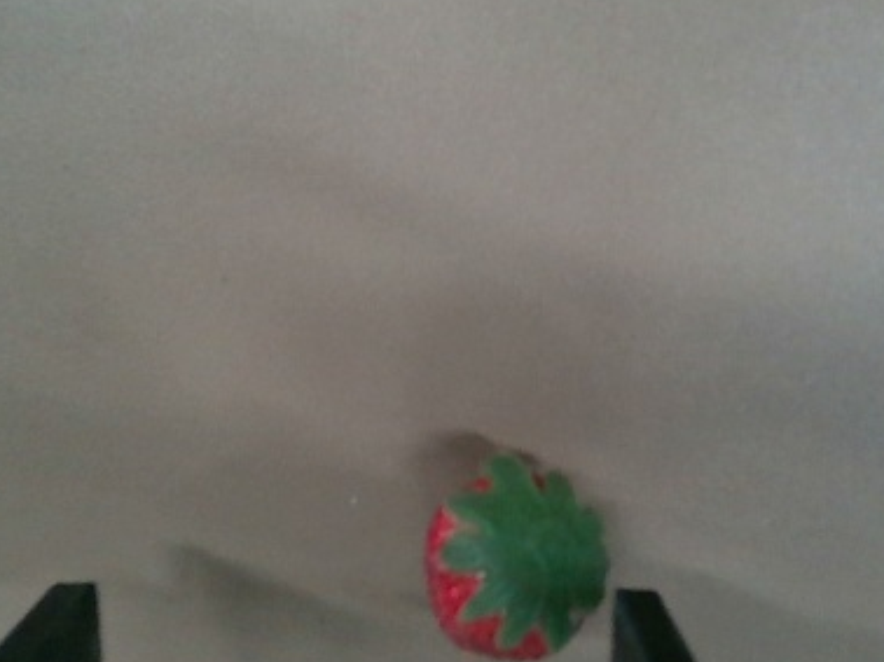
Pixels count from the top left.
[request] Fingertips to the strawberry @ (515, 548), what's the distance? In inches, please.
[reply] About 1.5 in.
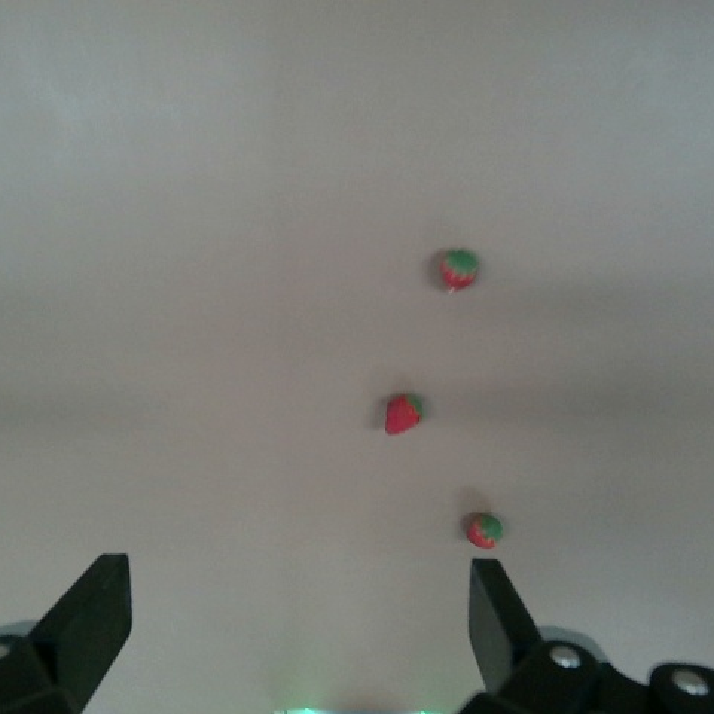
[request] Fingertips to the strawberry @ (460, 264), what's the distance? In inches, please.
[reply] About 14.0 in.
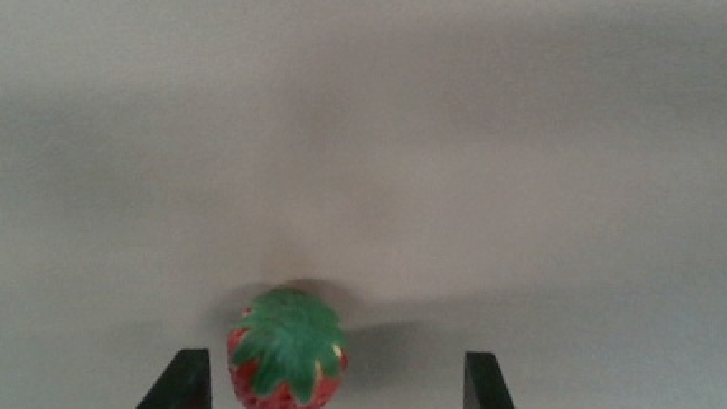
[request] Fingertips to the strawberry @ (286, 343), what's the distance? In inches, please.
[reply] About 0.7 in.
